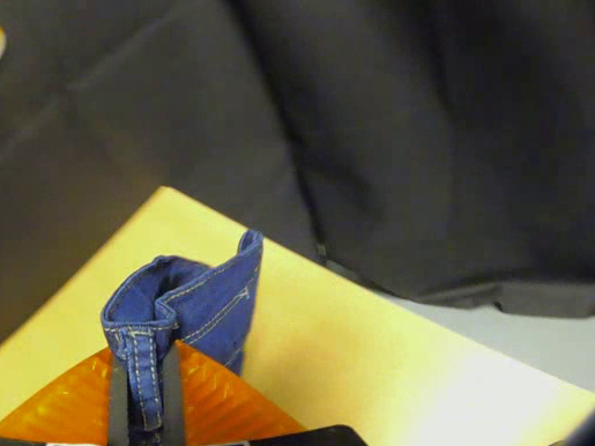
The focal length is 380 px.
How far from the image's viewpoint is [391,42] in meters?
0.430

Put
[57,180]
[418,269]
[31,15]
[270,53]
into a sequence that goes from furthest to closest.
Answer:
1. [418,269]
2. [270,53]
3. [57,180]
4. [31,15]

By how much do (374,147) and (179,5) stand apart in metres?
0.380

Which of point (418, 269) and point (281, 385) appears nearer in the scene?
point (281, 385)

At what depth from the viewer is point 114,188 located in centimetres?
40.2

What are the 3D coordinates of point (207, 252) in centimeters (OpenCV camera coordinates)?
(-9.3, 3.5, 37.8)

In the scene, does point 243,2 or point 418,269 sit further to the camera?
point 418,269

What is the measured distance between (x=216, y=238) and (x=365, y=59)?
13.17 inches

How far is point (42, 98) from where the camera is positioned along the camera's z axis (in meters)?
0.282

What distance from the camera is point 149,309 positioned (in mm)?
150

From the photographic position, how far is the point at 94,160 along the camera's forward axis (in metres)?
0.364

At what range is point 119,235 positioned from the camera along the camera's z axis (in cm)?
42.6

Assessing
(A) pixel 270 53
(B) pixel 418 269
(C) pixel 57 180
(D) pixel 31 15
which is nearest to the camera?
(D) pixel 31 15

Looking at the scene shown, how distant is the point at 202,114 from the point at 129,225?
19.8 cm

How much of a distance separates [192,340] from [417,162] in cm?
52.4

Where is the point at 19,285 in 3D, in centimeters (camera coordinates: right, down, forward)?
(-31.5, 9.7, 33.8)

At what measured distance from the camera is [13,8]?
211 mm

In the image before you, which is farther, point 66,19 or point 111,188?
point 111,188

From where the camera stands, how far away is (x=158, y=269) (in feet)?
0.518

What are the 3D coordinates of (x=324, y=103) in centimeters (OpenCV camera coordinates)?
(5.2, -20.1, 54.6)

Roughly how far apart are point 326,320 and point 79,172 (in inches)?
12.36

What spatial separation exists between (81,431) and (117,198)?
39.3 cm

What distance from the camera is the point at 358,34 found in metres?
0.432
